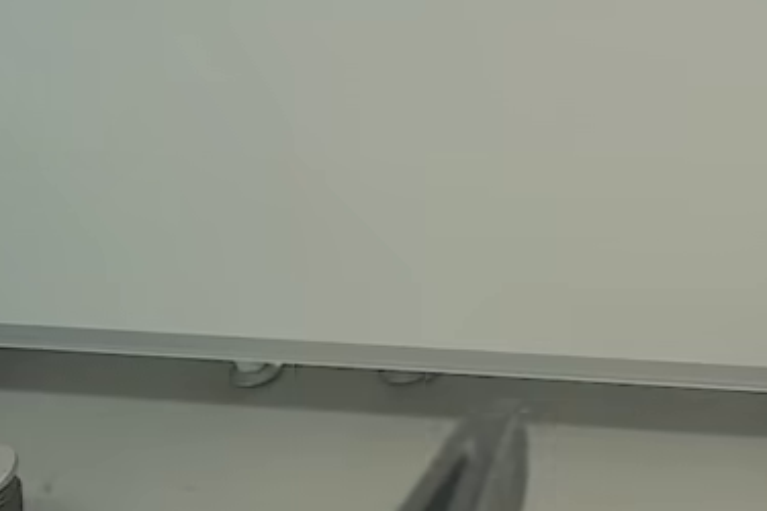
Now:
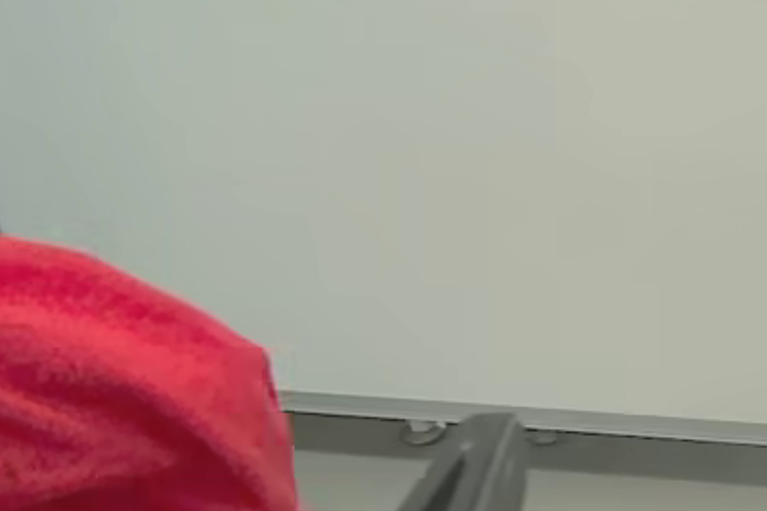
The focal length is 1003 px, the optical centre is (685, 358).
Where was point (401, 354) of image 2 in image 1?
[216, 288]
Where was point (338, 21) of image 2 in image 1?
out of view
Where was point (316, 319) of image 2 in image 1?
[105, 247]
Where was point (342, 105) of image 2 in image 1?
out of view
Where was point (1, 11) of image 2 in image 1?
out of view
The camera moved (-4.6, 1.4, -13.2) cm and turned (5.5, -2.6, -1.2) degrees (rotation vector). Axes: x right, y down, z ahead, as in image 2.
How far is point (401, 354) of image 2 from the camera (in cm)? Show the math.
In image 1: (216, 288)
Lens distortion: small
With the camera's turn undone = (216, 288) rotated by (-5.5, 2.6, 1.2) degrees = (272, 376)
Shift in x = 272 − 401 = -129 px
Pixels from centre = 272 − 685 = -413 px
Depth = (focal length × move right − pixels from centre × move ahead) ÷ shift = (1003 × (-4.6) − (-413) × (-13.2)) ÷ (-129) = (-4613.8 − 5451.6) ÷ (-129) = -10065.4 ÷ (-129) = 78.0 cm
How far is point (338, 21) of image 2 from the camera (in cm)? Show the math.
In image 1: out of view, so can't triangulate
Estimated depth ≈ 62.7 cm
